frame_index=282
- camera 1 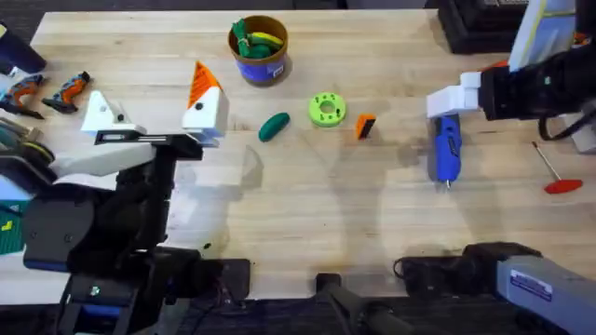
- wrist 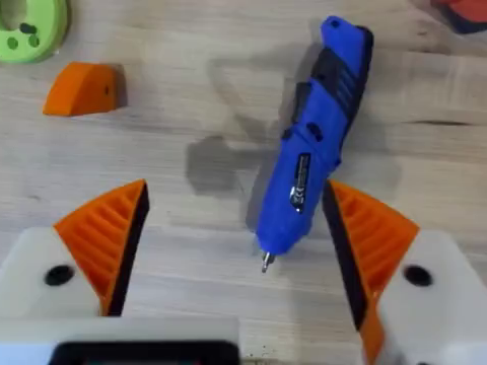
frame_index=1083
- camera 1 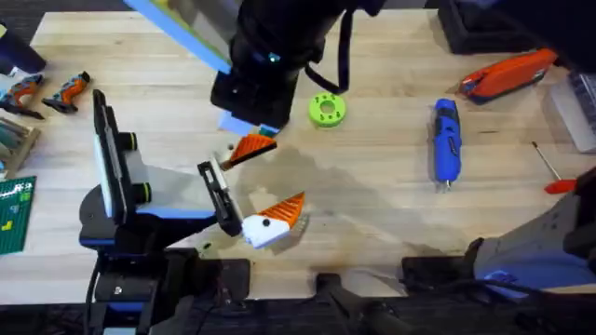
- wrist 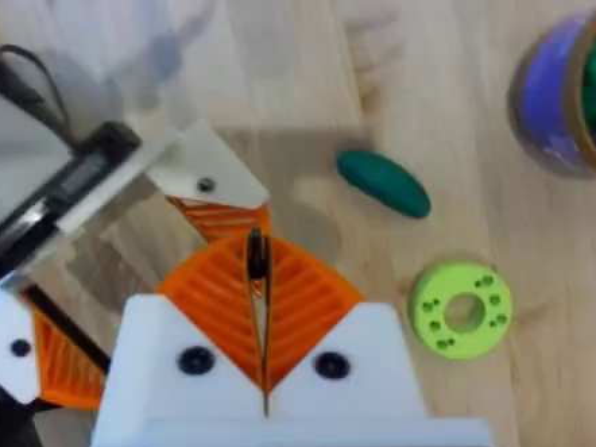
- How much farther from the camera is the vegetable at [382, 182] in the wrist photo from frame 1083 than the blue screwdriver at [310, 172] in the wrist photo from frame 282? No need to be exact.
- 97 mm
